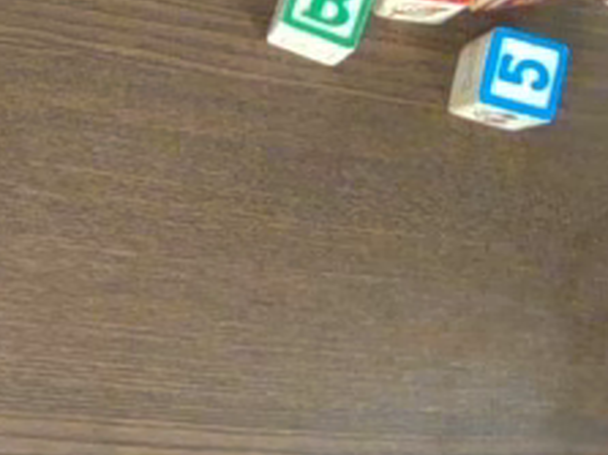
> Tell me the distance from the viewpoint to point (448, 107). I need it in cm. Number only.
37
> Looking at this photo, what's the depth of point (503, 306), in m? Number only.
0.37
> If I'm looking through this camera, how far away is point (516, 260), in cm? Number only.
37
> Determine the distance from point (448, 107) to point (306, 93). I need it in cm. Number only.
6
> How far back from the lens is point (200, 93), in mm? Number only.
347
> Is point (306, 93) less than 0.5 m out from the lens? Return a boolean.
true
